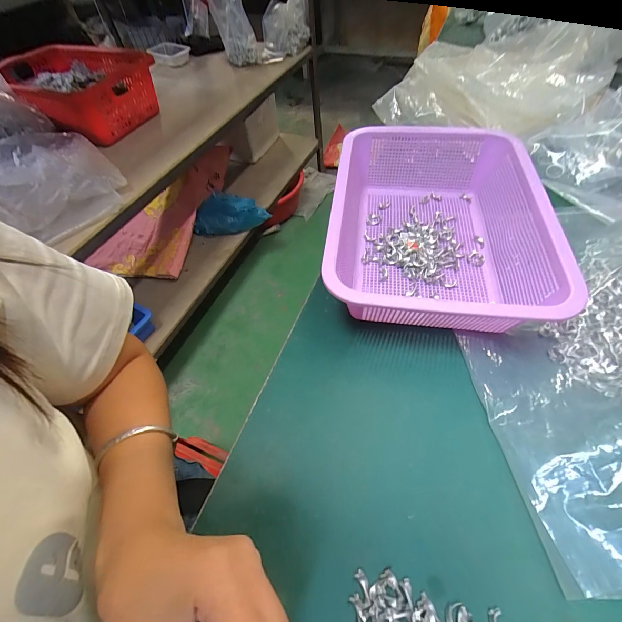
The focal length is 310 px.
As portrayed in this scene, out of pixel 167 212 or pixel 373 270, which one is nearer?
pixel 373 270

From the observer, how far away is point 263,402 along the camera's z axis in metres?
0.305

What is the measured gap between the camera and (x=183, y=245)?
1.094 m

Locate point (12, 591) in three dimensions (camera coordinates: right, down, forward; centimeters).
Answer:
(-13.8, 13.0, 14.5)

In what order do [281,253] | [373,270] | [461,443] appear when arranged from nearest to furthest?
[461,443], [373,270], [281,253]

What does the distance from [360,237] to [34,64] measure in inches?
51.93

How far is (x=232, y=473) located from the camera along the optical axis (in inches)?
10.52

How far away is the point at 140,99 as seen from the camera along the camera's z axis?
91.1 cm

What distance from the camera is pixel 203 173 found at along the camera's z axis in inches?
49.11

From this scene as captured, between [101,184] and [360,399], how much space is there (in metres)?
0.776

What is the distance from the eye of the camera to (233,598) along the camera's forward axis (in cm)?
13.9

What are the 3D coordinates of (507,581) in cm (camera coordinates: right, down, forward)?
(13.7, 18.9, 22.0)

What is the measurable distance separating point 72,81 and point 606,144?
4.427 feet

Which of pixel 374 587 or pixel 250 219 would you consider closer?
pixel 374 587

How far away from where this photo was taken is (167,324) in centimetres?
100.7

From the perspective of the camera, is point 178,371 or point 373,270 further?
point 178,371

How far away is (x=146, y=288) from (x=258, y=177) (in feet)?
1.980

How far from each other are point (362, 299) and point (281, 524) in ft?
0.627

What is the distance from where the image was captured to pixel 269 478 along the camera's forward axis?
265mm

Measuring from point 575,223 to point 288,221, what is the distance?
1.174 meters

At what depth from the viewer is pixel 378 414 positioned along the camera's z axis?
0.291 m

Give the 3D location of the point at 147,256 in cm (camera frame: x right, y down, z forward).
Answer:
(-59.2, -19.7, 113.6)

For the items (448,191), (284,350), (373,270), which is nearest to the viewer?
(284,350)
